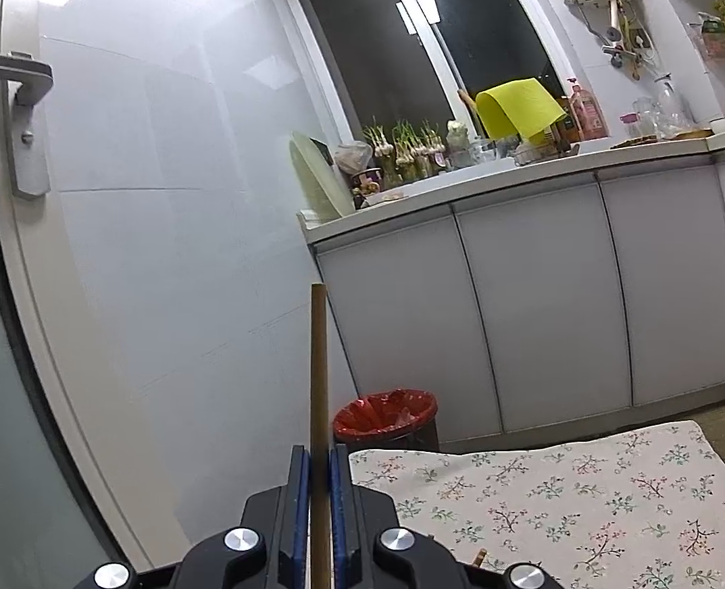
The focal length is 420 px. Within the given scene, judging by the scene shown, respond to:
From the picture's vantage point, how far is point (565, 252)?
38.28 inches

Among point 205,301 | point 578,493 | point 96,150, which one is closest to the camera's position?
point 578,493

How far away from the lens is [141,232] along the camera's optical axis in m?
0.576

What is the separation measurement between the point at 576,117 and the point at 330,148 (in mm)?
1026

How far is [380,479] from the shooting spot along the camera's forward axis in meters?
0.580

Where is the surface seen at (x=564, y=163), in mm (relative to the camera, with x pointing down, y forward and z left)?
(-342, 925, -507)

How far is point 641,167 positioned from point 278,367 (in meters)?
1.032

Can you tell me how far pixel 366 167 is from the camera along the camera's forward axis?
1.640 metres

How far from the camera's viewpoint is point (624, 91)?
127.2cm

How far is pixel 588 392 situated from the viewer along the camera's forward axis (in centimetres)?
100.6

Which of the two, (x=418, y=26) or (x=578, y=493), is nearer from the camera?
(x=578, y=493)

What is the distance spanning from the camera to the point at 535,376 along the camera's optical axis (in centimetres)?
104.3

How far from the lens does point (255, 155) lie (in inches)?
39.06

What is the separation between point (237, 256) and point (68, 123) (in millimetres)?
434

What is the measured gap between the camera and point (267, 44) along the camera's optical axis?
1.300 meters

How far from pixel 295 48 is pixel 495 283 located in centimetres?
133.5

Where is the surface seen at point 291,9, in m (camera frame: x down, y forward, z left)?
(-1.412, 1.671, 0.298)

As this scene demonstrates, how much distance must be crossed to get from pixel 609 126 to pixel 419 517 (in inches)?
61.46

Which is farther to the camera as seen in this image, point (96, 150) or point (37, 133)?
point (96, 150)

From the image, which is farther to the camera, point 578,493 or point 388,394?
point 388,394

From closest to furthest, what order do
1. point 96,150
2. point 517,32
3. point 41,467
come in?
point 41,467 < point 96,150 < point 517,32

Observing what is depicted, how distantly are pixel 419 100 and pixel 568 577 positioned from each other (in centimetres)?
173.8

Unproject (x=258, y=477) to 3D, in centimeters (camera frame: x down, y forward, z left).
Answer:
(32.7, 68.0, 18.5)
